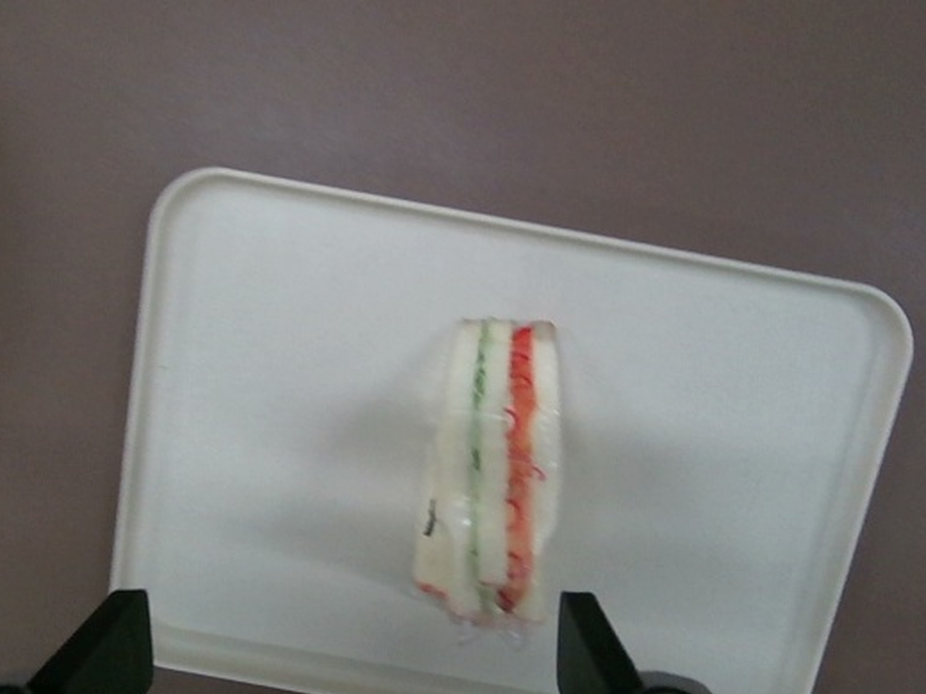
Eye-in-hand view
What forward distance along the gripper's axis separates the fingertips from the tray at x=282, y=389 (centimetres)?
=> 19.8 cm
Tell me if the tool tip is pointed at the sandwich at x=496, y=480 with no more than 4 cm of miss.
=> no
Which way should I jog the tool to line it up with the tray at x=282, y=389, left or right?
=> left
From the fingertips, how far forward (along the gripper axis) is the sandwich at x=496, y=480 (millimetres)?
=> 132 mm
